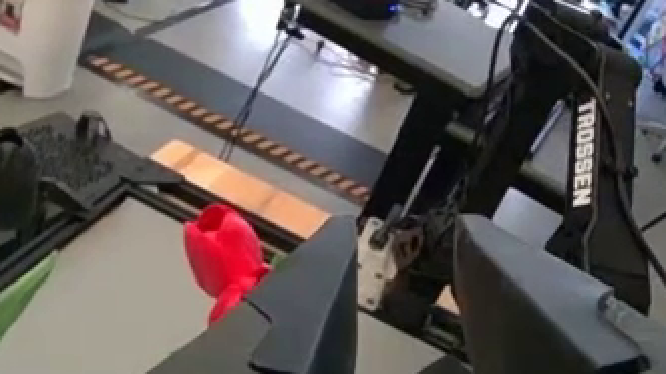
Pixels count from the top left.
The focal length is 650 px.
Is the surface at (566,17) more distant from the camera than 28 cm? Yes.
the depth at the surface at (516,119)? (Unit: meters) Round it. 0.64 m.
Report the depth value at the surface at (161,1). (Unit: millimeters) I'd say 3615 mm.
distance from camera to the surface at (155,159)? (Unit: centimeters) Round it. Roughly 87 cm from the viewpoint.
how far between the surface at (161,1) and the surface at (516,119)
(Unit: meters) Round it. It comes to 3.34 m.
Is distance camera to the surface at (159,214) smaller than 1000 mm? Yes.
